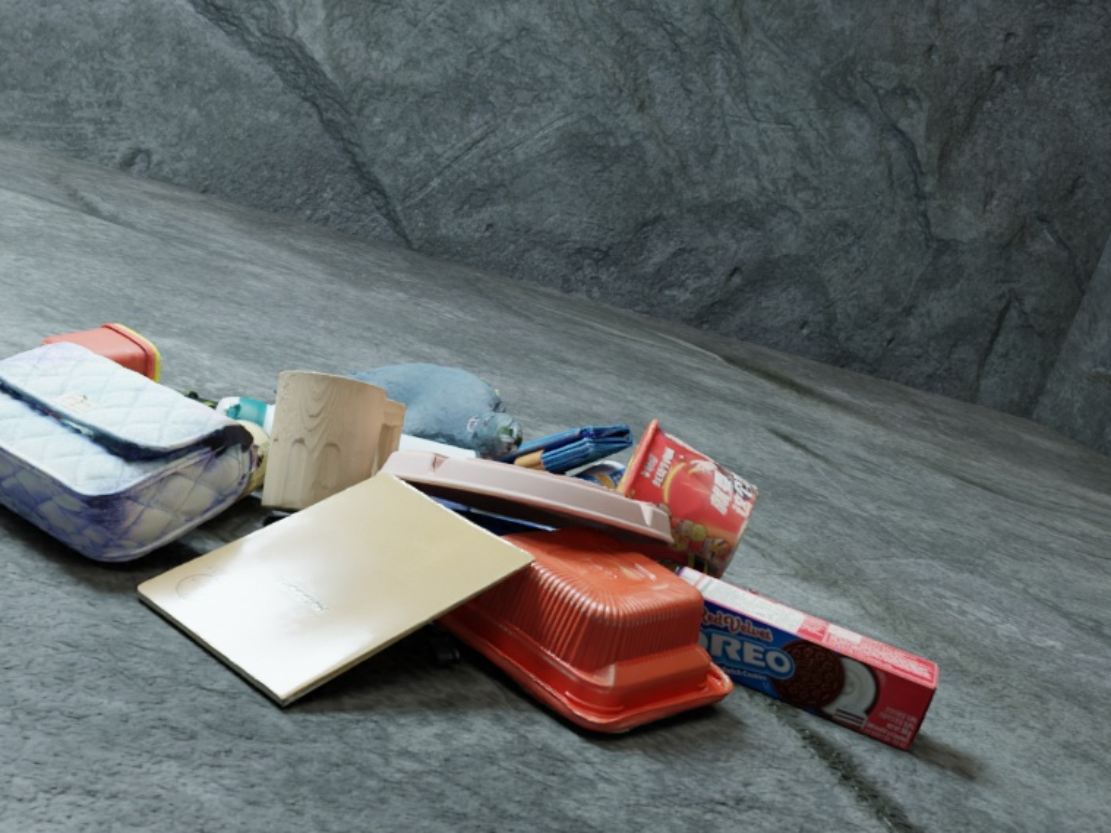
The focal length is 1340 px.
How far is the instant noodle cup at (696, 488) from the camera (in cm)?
115.7
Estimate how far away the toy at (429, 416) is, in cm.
128.9
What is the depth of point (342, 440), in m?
1.00
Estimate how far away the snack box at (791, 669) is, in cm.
100.5
